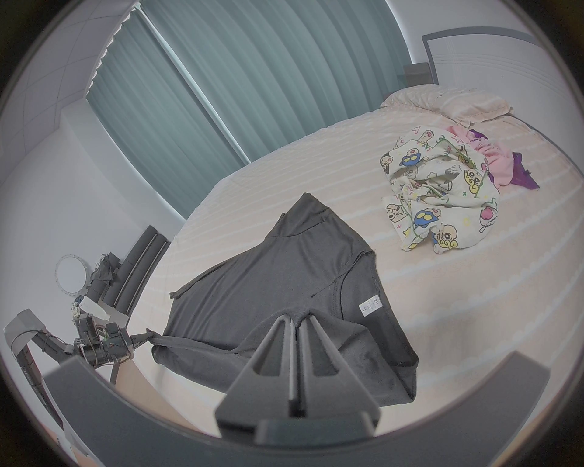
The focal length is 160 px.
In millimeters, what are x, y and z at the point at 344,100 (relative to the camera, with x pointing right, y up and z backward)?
(440, 1118, -1042)

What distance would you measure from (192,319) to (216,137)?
1.65 metres

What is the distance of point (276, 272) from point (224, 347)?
0.19m

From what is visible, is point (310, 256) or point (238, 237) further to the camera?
point (238, 237)

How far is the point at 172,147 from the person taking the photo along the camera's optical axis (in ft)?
4.61

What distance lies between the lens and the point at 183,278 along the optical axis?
1.674 ft

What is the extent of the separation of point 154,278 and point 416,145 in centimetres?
118.6

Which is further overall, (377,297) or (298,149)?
(298,149)

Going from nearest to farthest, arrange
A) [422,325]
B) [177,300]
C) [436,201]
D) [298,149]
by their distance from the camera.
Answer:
[422,325] < [436,201] < [177,300] < [298,149]

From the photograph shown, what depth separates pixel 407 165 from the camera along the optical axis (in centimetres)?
26.5

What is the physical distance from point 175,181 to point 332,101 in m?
2.07

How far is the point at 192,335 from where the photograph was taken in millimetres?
304

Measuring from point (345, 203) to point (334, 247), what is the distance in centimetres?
13.2

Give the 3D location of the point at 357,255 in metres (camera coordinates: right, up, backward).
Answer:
(0.111, -0.037, -0.253)

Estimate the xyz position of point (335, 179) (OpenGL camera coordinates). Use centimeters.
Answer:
(13.3, 16.6, -46.0)

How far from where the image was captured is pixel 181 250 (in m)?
0.71

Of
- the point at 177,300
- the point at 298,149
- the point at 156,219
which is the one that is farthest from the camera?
the point at 156,219

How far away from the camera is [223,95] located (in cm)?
105.6

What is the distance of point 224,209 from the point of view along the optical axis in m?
0.77

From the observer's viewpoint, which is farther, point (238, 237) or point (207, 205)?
point (207, 205)

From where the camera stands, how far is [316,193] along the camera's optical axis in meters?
0.45

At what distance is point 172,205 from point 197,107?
1574mm

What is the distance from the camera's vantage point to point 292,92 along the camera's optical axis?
3.407 ft
